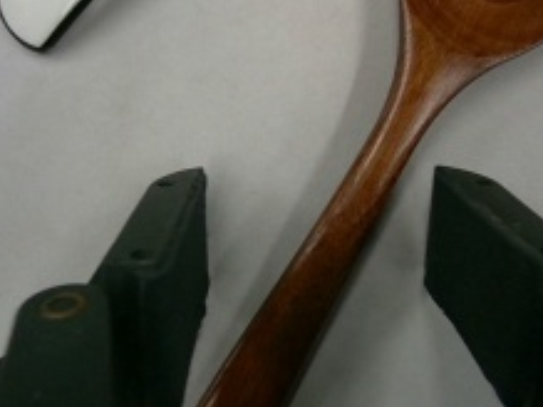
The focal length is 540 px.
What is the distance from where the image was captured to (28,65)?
0.113 meters

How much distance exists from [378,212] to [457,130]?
0.027 meters

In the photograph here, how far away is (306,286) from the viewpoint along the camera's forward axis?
0.342 ft

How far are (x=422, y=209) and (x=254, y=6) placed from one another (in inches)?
2.22

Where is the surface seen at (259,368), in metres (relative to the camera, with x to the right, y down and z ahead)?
(-0.002, 0.031, 0.105)

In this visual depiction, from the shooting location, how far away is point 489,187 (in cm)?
8.5

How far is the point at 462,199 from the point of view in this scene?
0.082 meters

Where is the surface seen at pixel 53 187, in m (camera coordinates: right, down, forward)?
(-0.045, -0.003, 0.112)

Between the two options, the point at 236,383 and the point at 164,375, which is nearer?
the point at 164,375

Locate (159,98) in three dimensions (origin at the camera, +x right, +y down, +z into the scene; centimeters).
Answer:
(-2.4, -2.2, 11.3)

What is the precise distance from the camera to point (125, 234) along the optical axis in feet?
0.247

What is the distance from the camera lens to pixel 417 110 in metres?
0.104

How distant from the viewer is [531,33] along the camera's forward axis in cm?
10.3

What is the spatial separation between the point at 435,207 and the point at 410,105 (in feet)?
0.073

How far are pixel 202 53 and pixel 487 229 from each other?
0.225 feet

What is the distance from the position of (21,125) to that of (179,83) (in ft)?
0.113

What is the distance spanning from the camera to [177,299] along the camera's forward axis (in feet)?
0.240

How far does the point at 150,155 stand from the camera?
112mm

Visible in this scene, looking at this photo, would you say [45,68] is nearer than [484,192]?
No

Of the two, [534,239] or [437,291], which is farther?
[437,291]
